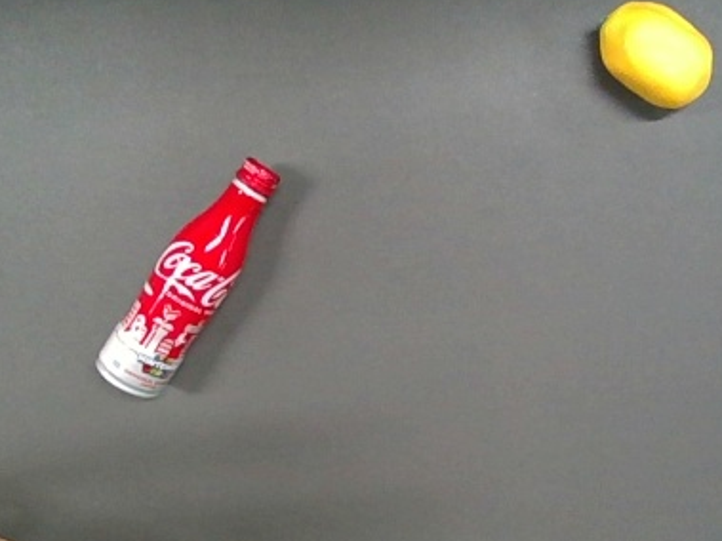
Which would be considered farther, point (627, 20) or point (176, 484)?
point (176, 484)

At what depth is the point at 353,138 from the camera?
21.69 inches

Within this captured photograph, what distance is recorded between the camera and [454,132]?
0.546 metres

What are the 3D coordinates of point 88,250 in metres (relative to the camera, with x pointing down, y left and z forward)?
(-0.014, 0.208, 0.573)

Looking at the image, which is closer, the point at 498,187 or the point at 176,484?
the point at 498,187

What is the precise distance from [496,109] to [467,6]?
0.243 ft

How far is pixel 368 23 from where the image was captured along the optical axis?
0.543m

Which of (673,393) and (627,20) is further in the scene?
(673,393)

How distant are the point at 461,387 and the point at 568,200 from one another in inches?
6.39

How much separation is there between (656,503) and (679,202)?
0.781 ft

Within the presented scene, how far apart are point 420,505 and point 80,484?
0.277 meters

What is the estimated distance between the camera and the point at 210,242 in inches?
20.70

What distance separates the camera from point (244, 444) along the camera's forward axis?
0.580m

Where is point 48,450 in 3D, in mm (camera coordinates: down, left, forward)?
(147, 253, 591)

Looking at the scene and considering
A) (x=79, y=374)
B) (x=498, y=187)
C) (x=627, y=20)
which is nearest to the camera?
(x=627, y=20)

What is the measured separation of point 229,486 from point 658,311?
0.364 metres

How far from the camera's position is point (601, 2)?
20.91 inches

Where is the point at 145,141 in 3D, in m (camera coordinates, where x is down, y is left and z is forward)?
(-0.094, 0.159, 0.561)

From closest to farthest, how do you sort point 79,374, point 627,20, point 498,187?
point 627,20, point 498,187, point 79,374

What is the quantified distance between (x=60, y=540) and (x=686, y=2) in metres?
0.638

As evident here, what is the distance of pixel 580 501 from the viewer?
567 mm

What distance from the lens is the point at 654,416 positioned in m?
0.557

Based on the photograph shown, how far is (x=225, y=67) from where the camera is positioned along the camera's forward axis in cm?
55.2
